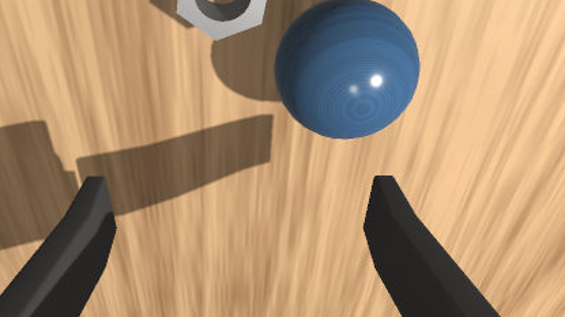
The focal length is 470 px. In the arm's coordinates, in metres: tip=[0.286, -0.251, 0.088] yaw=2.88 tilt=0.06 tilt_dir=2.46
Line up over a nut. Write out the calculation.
Nut: pixel (228, 12)
Spot straight below the gripper: (233, 121)
Error right in the picture ≈ -0.002 m
Error up in the picture ≈ 0.048 m
Picture right, in the arm's axes = (cos(yaw), sin(yaw)) = (cos(2.88), sin(2.88)) = (-0.966, 0.259)
Picture up, in the arm's axes = (-sin(yaw), cos(yaw)) = (-0.259, -0.966)
Move = error right · picture right + error up · picture up = -0.002 · (-0.966, 0.259) + 0.048 · (-0.259, -0.966) = (-0.011, -0.047) m
New position = tip + move = (0.286, -0.251) + (-0.011, -0.047) = (0.275, -0.298) m
Length of the move = √((-0.011)² + (-0.047)²) = 0.048 m
Lined up to begin with (within 0.02 m)? 0.048 ≥ 0.02, so no
